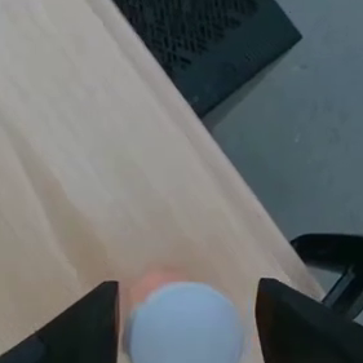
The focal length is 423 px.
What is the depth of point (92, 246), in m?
0.152
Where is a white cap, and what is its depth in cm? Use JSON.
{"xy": [138, 348], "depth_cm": 9.2}
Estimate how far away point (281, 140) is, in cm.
92.6
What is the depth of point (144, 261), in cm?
15.3
